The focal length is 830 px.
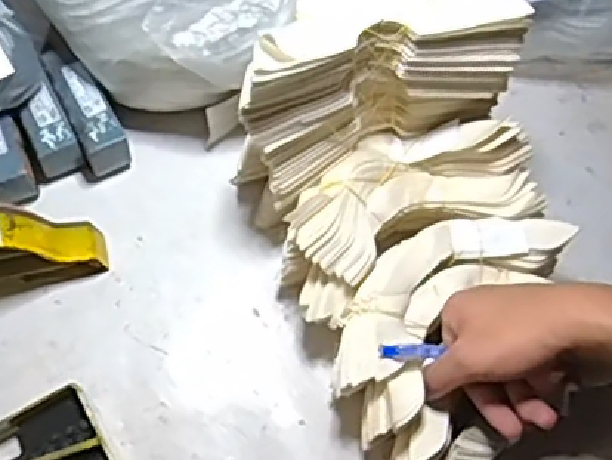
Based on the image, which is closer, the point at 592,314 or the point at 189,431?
the point at 592,314

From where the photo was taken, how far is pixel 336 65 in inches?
19.78

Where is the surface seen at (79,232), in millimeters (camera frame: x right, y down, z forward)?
(-170, 2, 614)

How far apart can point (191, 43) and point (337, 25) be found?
10.3cm

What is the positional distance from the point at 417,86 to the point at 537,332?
174 millimetres

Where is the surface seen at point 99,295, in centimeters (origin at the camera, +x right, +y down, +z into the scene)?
(-15.9, 5.0, 63.2)

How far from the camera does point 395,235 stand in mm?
657

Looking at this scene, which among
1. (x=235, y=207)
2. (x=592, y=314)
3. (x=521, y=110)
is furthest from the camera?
(x=521, y=110)

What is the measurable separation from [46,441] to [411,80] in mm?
355

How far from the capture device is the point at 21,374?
1.985 feet

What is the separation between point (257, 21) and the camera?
22.66 inches

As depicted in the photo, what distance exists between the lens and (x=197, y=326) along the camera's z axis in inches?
24.85

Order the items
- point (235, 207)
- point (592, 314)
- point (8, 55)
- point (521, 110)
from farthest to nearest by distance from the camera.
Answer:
point (521, 110)
point (235, 207)
point (8, 55)
point (592, 314)

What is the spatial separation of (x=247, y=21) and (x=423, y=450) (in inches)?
12.26

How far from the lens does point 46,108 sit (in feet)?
2.076

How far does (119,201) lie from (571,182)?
14.75 inches

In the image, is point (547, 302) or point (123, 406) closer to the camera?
point (547, 302)

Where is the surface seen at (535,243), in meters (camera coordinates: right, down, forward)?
(0.158, 0.009, 0.581)

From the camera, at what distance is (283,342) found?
2.063 ft

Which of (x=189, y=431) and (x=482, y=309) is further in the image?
(x=189, y=431)

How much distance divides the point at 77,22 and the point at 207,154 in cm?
15.5

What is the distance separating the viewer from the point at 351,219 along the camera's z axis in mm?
565

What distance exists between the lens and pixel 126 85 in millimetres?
622
